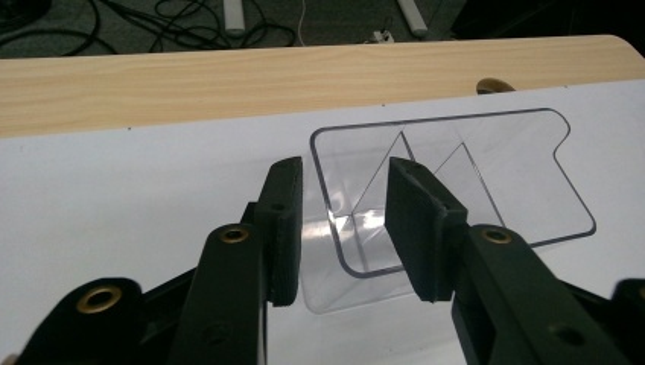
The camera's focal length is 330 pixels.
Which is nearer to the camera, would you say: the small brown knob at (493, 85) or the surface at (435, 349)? The surface at (435, 349)
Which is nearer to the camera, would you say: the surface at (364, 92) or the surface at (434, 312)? The surface at (434, 312)
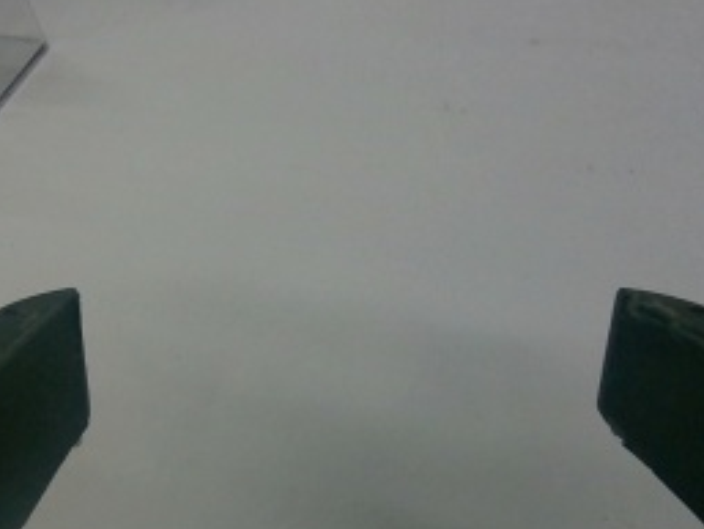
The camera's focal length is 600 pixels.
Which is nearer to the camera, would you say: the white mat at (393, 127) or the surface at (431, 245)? The surface at (431, 245)
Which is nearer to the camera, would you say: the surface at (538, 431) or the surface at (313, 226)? The surface at (538, 431)
